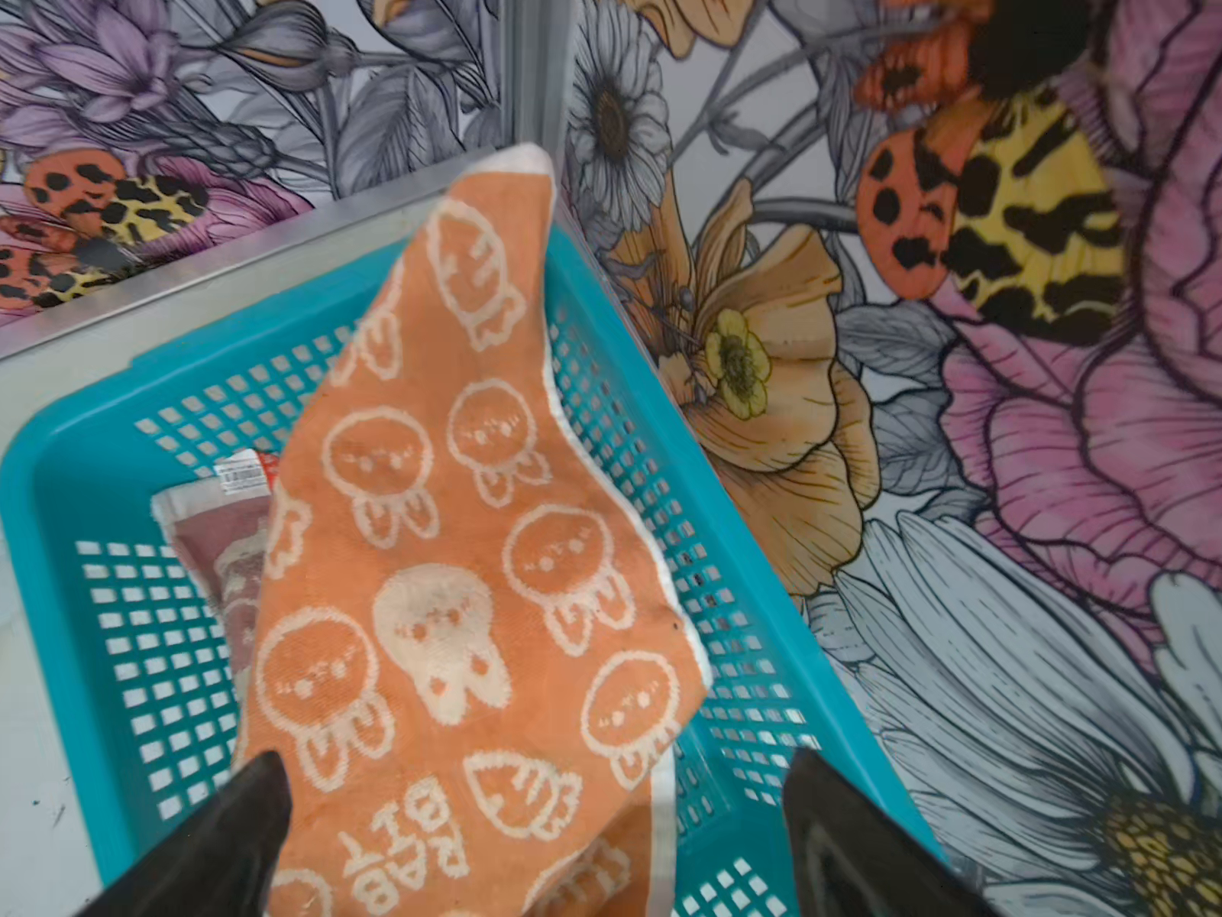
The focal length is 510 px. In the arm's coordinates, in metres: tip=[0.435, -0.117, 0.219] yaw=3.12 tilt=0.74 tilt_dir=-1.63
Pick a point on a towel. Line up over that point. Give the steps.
Towel: pixel (484, 673)
Going straight down, the gripper lands at: (520, 699)
Gap right in the image: about -0.015 m
Gap up in the image: about 0.010 m
Image right, in the arm's axes = (cos(yaw), sin(yaw)) = (cos(3.12), sin(3.12)) = (-1.000, 0.022)
Image up, in the arm's axes = (-sin(yaw), cos(yaw)) = (-0.022, -1.000)
Move = gap right * image right + gap up * image up = -0.015 * (-1.000, 0.022) + 0.010 * (-0.022, -1.000) = (0.015, -0.010) m
Goal = tip + move = (0.435, -0.117) + (0.015, -0.010) = (0.450, -0.127) m
Length of the move = sqrt(0.015^2 + (-0.010)^2) = 0.018 m
Lined up to begin with (within 0.02 m)? 0.018 < 0.02, so yes
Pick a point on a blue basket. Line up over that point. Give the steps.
Blue basket: pixel (209, 396)
Going straight down, the gripper lands at: (520, 699)
Gap right in the image: about -0.144 m
Gap up in the image: about 0.125 m
Image right, in the arm's axes = (cos(yaw), sin(yaw)) = (cos(3.12), sin(3.12)) = (-1.000, 0.022)
Image up, in the arm's axes = (-sin(yaw), cos(yaw)) = (-0.022, -1.000)
Move = gap right * image right + gap up * image up = -0.144 * (-1.000, 0.022) + 0.125 * (-0.022, -1.000) = (0.141, -0.128) m
Goal = tip + move = (0.435, -0.117) + (0.141, -0.128) = (0.576, -0.245) m
Length of the move = sqrt(0.141^2 + (-0.128)^2) = 0.190 m
Lined up to begin with (within 0.02 m)? 0.190 >= 0.02, so no
